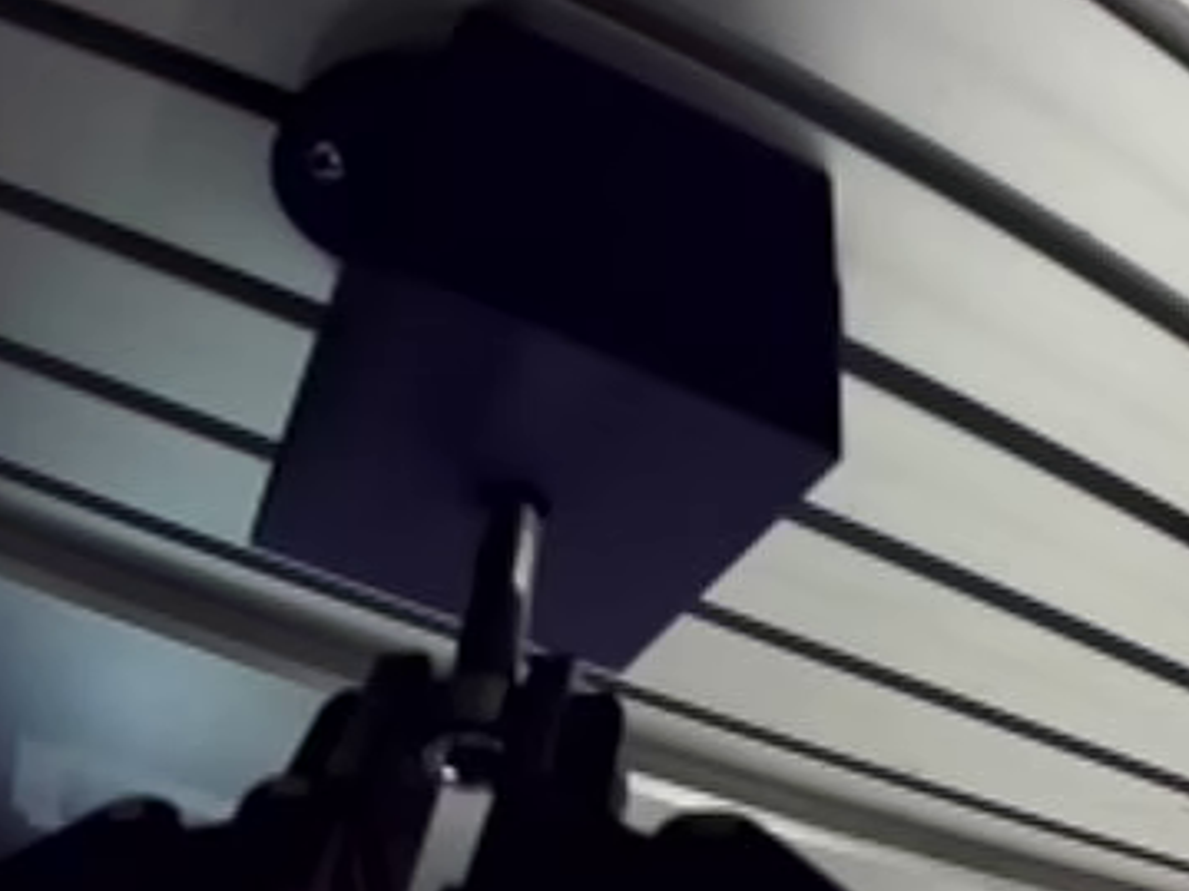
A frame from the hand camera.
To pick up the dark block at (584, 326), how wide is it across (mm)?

I'd put it at 76 millimetres.

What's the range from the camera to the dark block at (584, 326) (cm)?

Looks like 17.5 centimetres.

